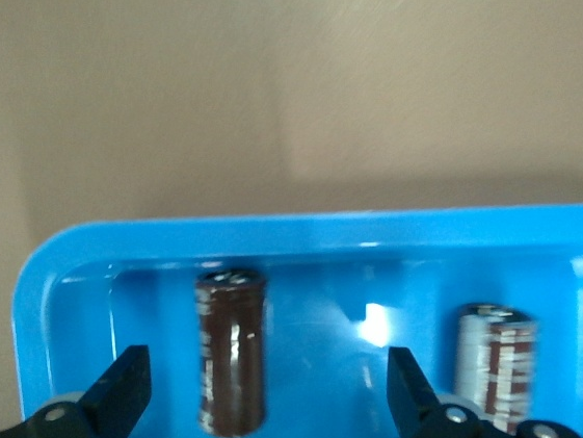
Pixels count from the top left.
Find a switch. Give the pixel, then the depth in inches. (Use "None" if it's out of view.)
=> None
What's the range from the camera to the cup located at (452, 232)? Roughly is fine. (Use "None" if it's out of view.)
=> None
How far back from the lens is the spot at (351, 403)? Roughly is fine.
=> 7 in
